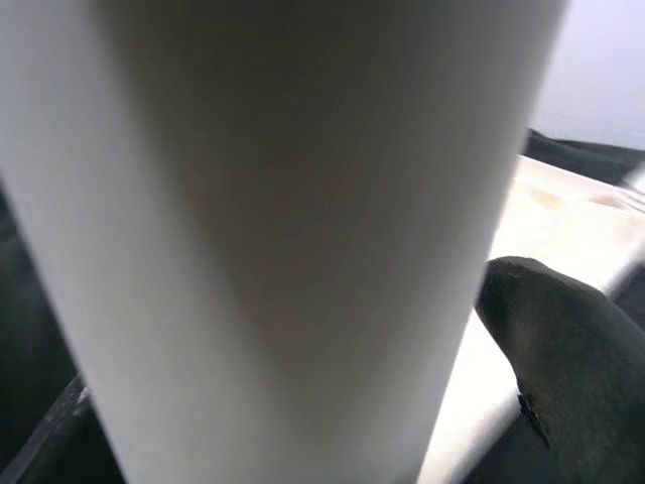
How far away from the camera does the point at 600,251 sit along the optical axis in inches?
8.10

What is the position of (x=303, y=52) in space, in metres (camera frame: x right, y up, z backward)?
(-0.002, 0.019, -0.043)

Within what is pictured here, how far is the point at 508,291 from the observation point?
0.275 ft

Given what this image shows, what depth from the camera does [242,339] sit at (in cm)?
8.8

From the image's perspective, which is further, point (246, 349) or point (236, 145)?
point (246, 349)

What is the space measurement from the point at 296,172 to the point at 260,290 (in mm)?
15

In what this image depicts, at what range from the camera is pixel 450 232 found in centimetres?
7.3

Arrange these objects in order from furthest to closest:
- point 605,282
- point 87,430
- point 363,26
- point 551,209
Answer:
1. point 551,209
2. point 605,282
3. point 87,430
4. point 363,26

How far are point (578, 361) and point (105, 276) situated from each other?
74mm

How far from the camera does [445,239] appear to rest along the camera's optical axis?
0.255ft

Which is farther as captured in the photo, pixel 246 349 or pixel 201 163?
pixel 246 349

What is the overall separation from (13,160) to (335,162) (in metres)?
0.06

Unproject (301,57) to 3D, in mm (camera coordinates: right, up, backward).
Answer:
(-2, 19, -43)

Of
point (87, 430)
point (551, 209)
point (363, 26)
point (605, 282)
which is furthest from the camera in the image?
point (551, 209)

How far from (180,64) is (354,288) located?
5.3 cm

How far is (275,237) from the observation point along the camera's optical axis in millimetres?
46

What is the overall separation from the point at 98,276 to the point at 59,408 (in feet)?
0.10

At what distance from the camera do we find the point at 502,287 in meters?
0.09

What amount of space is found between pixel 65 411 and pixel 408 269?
62 millimetres

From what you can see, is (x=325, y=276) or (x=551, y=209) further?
(x=551, y=209)

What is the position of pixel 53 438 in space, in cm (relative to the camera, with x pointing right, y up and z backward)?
(-4.2, -3.2, -6.4)

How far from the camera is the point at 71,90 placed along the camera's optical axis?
50 mm

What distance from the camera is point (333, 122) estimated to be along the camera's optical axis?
4.5 centimetres
